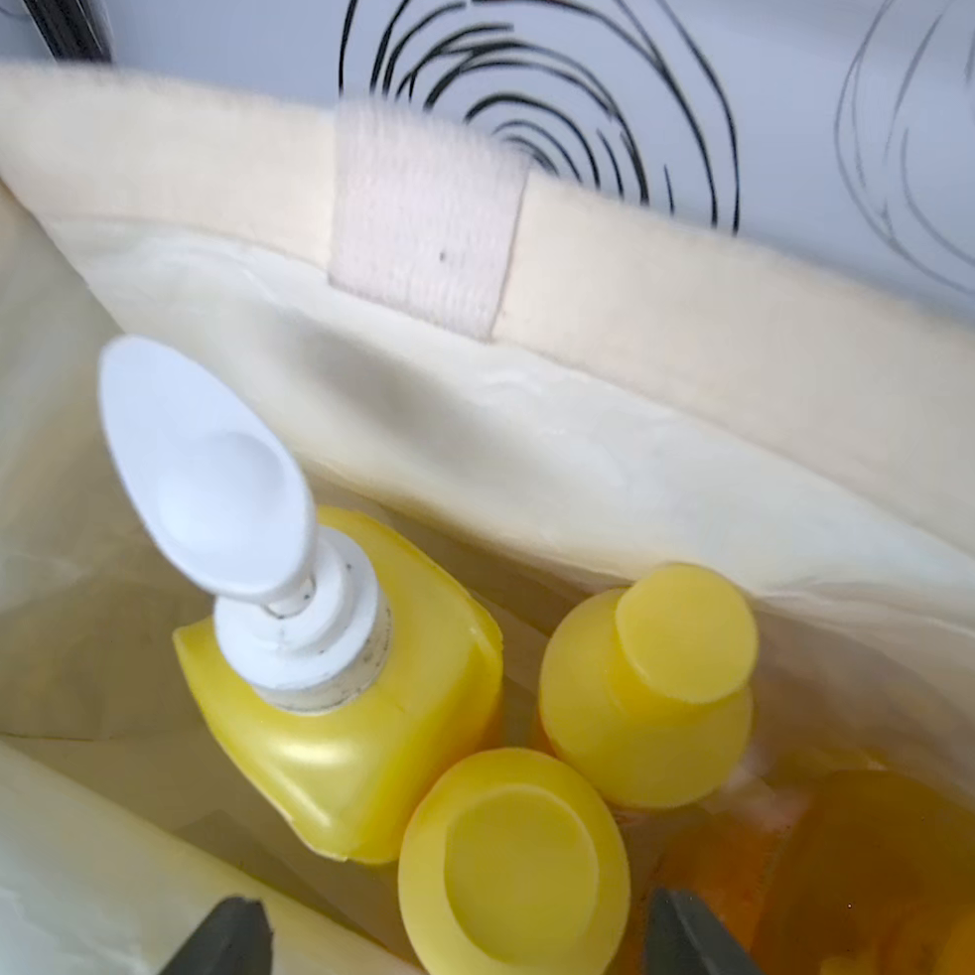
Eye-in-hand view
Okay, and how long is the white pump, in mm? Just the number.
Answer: 76
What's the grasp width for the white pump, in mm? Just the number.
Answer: 22
